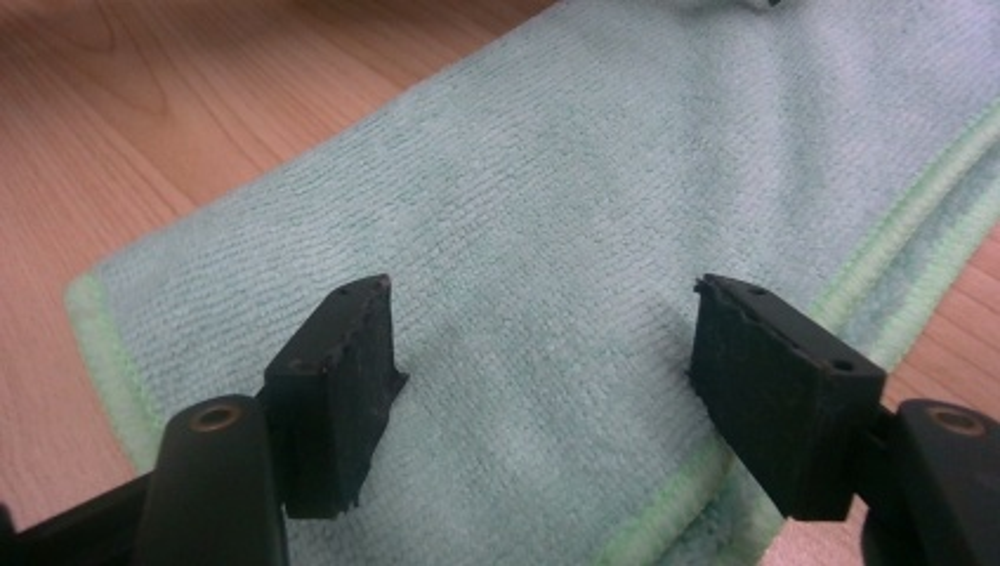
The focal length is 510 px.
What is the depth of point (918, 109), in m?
0.145
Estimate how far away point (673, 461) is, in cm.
9.4
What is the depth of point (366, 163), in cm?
13.9
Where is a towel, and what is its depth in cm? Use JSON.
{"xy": [663, 140], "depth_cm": 14.2}
